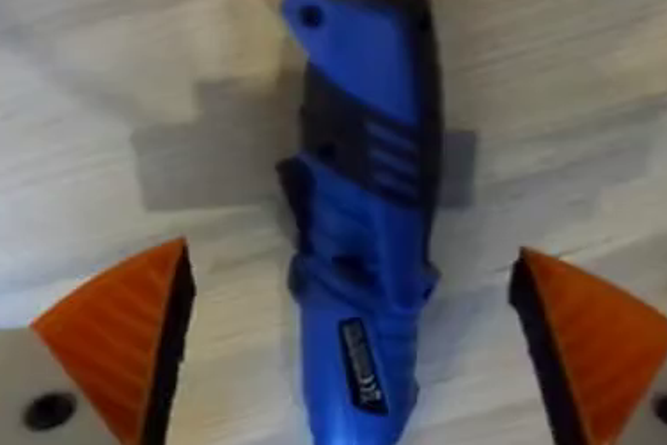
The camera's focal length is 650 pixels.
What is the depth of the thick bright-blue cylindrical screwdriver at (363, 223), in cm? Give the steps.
Actual span: about 4.7 cm
Edge pixels: (295, 222), (432, 225)
Span in the image = sqrt((432 - 295)^2 + (225 - 222)^2) = 137 px
Distance from the camera = focal length * actual span / span in the image = 650 * 4.7 / 137 = 22.3 cm
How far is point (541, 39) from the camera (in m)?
0.226
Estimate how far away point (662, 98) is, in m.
0.244
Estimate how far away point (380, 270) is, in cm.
22.2
